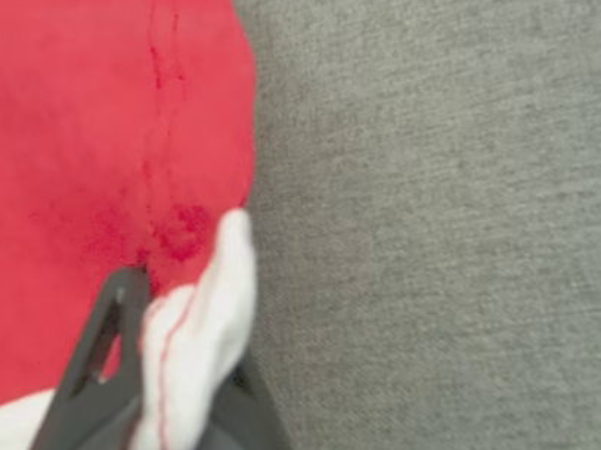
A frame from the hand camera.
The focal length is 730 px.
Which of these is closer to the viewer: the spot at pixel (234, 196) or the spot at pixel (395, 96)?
The spot at pixel (234, 196) is nearer the lens.
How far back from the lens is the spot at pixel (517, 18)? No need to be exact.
Roughly 171 mm from the viewpoint.
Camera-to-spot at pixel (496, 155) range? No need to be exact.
Its depth is about 155 mm.
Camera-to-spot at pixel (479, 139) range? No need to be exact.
Depth: 158 mm.
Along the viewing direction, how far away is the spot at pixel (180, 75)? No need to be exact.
Estimated at 159 mm.
